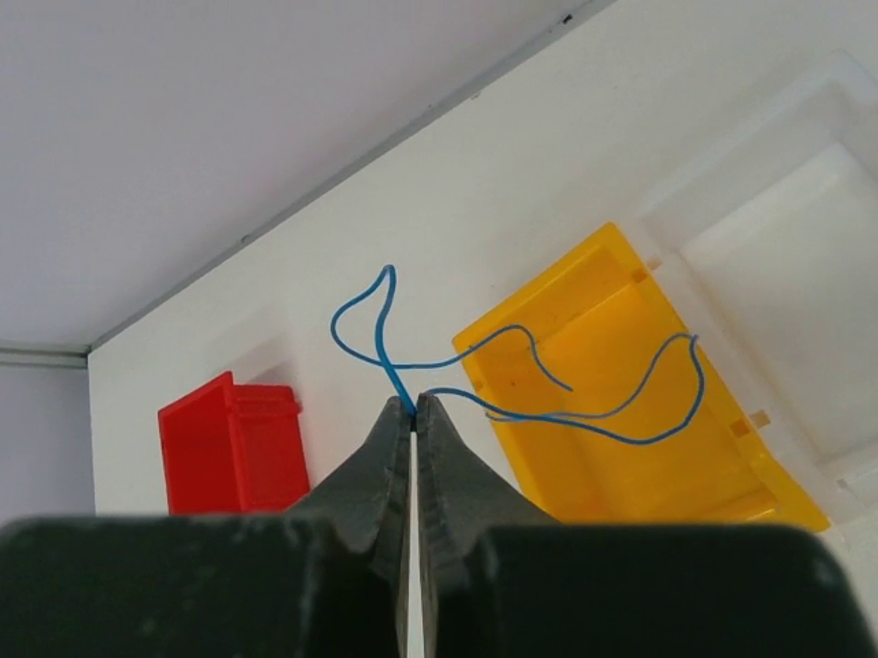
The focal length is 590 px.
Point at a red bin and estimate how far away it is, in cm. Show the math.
Position in the image: (216, 451)
Opposite edges: (162, 452), (299, 435)
Size in pixels = sqrt((299 - 162)^2 + (452 - 435)^2) = 138 px
Actual size: about 13.6 cm
Distance from the camera = focal length * actual size / size in pixels = 590 * 13.6 / 138 = 58.1 cm
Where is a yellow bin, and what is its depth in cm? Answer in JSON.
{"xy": [596, 311], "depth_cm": 39.0}
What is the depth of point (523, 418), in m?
0.356
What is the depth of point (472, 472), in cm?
9.3
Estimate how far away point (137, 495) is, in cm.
72.3
